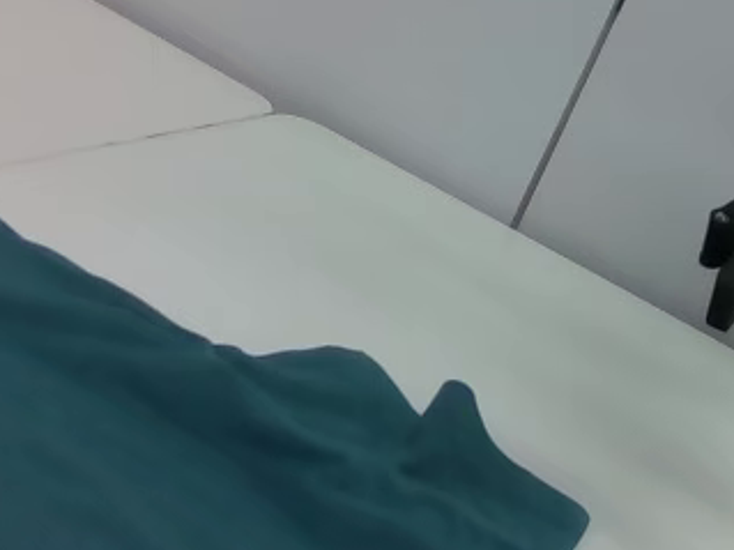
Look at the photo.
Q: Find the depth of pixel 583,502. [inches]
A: 24.3 inches
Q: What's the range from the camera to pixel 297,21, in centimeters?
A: 96.9 centimeters
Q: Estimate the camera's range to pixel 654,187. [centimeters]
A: 88.9 centimeters
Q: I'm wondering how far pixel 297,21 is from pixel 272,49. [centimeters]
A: 2.8 centimeters
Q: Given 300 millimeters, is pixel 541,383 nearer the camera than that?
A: no
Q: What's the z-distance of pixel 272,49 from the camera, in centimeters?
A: 98.3 centimeters
